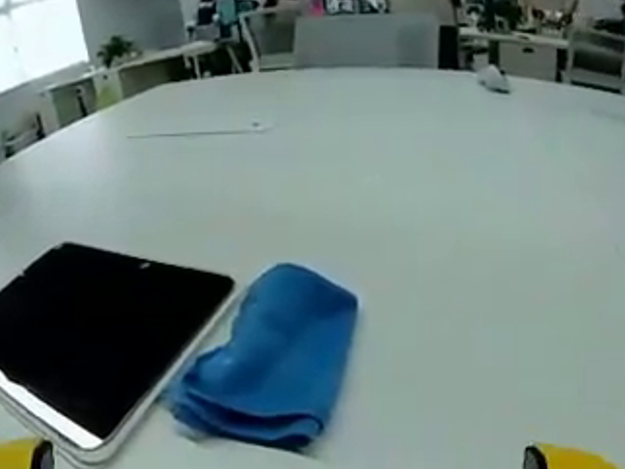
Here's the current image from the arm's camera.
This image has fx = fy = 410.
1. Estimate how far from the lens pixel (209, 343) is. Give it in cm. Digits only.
23
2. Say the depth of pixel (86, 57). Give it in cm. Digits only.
441
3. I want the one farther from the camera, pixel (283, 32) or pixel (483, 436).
pixel (283, 32)
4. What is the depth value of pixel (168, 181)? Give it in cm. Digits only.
48
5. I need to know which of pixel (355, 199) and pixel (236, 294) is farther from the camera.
pixel (355, 199)
